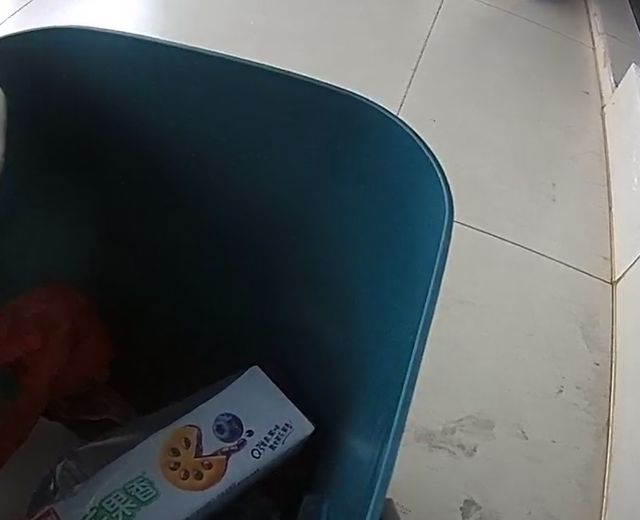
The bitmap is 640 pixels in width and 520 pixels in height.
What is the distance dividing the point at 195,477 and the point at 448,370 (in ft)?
0.871

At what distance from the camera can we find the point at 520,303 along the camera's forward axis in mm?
546

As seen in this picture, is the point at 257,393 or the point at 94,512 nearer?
the point at 94,512

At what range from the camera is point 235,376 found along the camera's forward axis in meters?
0.323

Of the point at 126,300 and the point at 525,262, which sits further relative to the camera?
the point at 525,262

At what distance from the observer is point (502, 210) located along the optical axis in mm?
627

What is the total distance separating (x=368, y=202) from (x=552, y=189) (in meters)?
0.522

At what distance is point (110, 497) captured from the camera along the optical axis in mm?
272

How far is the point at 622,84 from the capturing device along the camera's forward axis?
76.7cm

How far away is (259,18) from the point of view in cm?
80.6

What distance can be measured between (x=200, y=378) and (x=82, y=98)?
0.619ft

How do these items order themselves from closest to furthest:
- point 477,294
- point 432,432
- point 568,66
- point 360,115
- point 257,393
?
1. point 360,115
2. point 257,393
3. point 432,432
4. point 477,294
5. point 568,66

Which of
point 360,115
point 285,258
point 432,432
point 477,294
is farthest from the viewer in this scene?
point 477,294

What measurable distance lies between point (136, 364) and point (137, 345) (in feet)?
0.045

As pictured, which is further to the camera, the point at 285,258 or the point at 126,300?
the point at 126,300

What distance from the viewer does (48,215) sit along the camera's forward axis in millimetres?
270

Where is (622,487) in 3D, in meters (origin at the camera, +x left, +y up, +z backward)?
(-0.248, -0.178, -0.412)

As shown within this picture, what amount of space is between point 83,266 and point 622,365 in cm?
46.4

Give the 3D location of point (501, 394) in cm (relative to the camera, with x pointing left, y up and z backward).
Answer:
(-15.5, -11.2, -47.9)

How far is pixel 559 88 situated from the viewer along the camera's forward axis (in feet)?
2.720

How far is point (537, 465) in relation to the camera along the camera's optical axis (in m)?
0.441

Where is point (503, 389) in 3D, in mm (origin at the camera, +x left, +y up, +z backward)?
(-157, -108, -482)

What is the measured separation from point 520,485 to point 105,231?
0.360 metres
